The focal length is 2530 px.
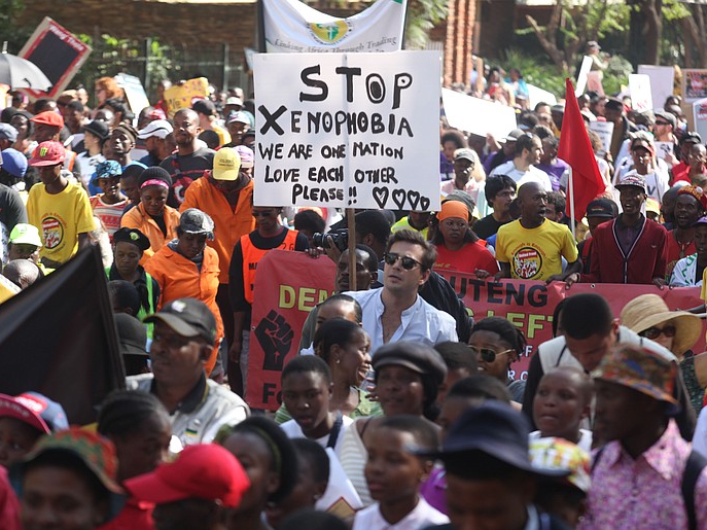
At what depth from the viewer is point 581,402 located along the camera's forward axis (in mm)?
9039

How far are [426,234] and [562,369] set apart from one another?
975 cm

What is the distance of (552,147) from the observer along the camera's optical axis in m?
26.8

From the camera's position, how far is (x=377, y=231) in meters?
17.4

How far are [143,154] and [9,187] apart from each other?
708cm

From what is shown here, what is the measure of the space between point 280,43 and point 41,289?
13017 mm

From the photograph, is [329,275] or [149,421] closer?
[149,421]

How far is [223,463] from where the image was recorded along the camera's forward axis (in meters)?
7.01

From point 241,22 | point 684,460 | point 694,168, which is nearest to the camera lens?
point 684,460

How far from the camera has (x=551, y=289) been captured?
58.3 ft

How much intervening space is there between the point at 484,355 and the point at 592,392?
3.34m

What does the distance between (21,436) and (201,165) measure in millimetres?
14994

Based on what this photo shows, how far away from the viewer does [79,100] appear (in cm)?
3695

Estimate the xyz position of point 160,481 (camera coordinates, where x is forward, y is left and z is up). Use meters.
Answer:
(7.03, 0.54, -0.60)

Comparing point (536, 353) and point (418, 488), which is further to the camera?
point (536, 353)

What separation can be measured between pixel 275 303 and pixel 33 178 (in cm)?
748

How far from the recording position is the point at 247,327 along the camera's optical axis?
1806cm

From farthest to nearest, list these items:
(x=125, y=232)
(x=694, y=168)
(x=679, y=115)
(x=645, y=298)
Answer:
(x=679, y=115) > (x=694, y=168) > (x=125, y=232) > (x=645, y=298)

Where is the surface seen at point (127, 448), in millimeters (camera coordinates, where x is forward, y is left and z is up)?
(8281, 741, -599)

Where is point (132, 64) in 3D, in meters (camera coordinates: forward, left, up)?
(52.93, 4.63, 4.19)

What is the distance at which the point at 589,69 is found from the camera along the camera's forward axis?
45292mm

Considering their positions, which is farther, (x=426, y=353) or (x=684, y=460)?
(x=426, y=353)

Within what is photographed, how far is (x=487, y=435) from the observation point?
235 inches
